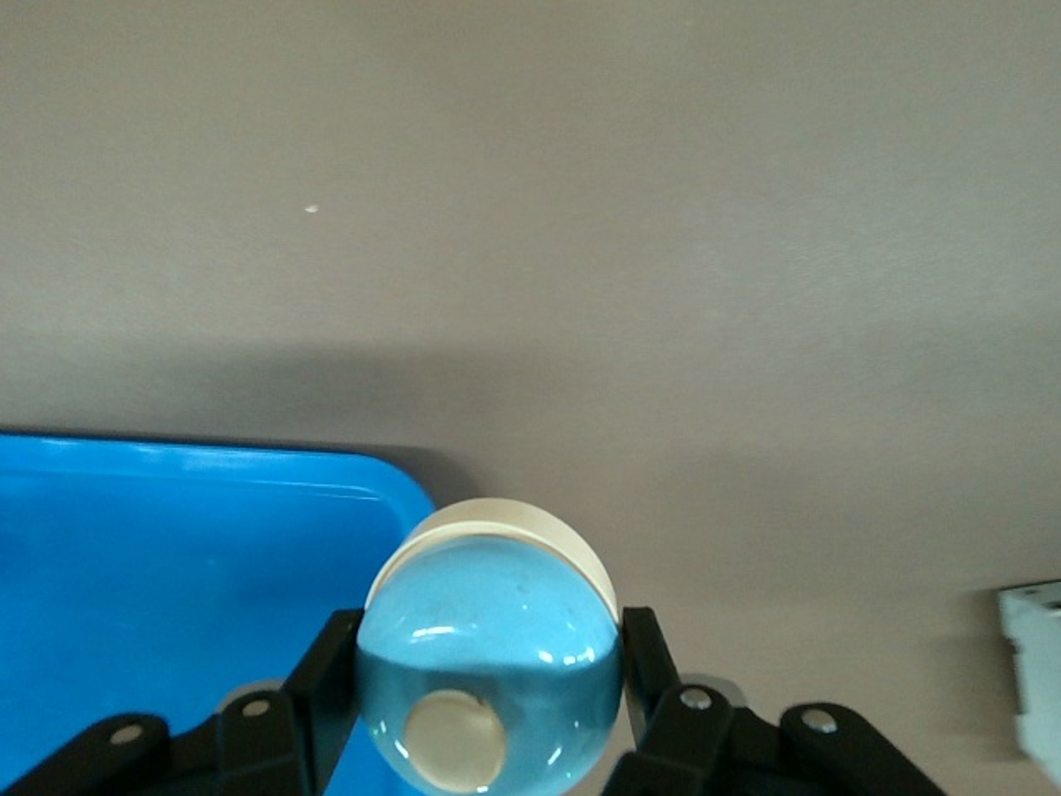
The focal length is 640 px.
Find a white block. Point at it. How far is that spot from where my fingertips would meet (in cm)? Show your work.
Where the fingertips would meet: pixel (492, 634), depth ~ 16.4 cm
White block: pixel (1035, 672), depth ~ 25.6 cm
Forward = object depth - fingertip depth = 25.6 - 16.4 = 9.2 cm
Right of the fingertips ~ 21.2 cm
Down from the fingertips ~ 5.0 cm
Distance = sqrt(forward**2 + right**2 + down**2) = sqrt(9.2**2 + 21.2**2 + 5.0**2) = 23.6 cm
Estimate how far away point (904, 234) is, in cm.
26.3
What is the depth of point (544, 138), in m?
0.269
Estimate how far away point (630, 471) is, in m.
0.280
